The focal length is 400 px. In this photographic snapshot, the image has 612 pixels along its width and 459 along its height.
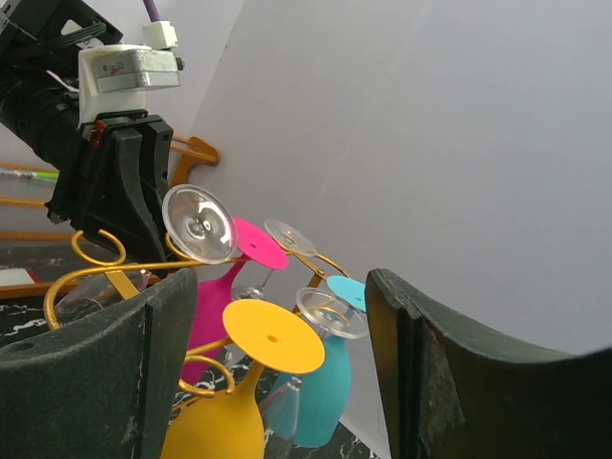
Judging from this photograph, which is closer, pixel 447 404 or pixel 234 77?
pixel 447 404

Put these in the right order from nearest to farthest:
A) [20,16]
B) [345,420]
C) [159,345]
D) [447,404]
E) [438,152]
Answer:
[447,404] < [159,345] < [20,16] < [438,152] < [345,420]

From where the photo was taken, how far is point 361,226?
76.8cm

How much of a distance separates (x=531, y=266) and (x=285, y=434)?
486mm

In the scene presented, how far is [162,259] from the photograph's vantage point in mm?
320

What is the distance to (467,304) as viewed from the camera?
67.1 centimetres

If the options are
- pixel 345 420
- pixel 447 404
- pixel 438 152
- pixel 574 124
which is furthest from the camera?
pixel 345 420

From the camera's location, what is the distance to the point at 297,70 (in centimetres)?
82.5

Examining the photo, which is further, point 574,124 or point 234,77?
point 234,77

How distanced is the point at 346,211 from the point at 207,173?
364 mm

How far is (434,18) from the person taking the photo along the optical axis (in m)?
0.699

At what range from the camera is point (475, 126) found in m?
0.671

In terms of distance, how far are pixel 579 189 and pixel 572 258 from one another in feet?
0.347

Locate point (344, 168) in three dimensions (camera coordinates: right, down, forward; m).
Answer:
(0.076, -0.120, 0.782)

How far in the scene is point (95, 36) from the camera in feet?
0.998

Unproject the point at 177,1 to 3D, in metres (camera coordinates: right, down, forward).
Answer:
(-0.248, -0.440, 0.757)

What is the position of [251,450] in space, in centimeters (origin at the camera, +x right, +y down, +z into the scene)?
(-3.9, 15.5, 27.6)

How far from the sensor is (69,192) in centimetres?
29.8

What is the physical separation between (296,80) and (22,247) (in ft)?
2.069

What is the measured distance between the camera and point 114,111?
28.6 centimetres

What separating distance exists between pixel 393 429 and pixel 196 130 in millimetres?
928

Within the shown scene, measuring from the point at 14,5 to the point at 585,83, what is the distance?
2.335 ft

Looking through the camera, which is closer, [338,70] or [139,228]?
[139,228]
